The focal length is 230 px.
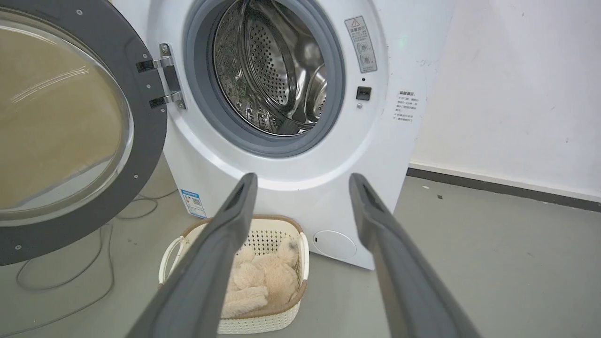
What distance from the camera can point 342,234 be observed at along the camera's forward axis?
57.3 cm

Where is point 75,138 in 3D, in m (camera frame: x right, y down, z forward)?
(-0.372, -0.050, 0.363)

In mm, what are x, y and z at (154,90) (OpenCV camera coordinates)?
(-302, -161, 467)

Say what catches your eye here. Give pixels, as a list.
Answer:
- thin grey cable (70,281)

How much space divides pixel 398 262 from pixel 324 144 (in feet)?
1.34

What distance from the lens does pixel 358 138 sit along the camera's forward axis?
17.25 inches

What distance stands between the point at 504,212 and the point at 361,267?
2.004 feet

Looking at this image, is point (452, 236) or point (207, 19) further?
point (452, 236)

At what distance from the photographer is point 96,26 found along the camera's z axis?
354mm

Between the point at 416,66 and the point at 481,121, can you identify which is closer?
the point at 416,66

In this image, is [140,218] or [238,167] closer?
[238,167]

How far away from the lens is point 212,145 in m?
0.58

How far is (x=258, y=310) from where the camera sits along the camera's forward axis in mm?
425

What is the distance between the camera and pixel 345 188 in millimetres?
491

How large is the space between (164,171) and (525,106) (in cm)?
141.5

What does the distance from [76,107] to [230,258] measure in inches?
17.92

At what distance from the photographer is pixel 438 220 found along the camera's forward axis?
31.10 inches

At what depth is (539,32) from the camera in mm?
610
